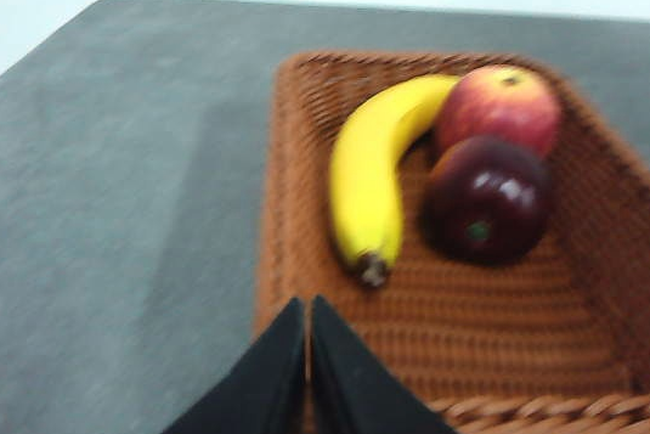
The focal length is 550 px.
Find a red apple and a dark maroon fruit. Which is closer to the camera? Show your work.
Red apple: at (499, 106), depth ≈ 31.0 cm
Dark maroon fruit: at (487, 198), depth ≈ 26.7 cm
Depths: 26.7 < 31.0
Answer: dark maroon fruit
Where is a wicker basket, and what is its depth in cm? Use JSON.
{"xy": [591, 253], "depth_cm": 28.3}
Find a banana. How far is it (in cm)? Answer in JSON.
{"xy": [371, 168], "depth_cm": 29.1}
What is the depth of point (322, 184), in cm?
32.5
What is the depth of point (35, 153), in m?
0.376
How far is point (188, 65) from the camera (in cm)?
51.4
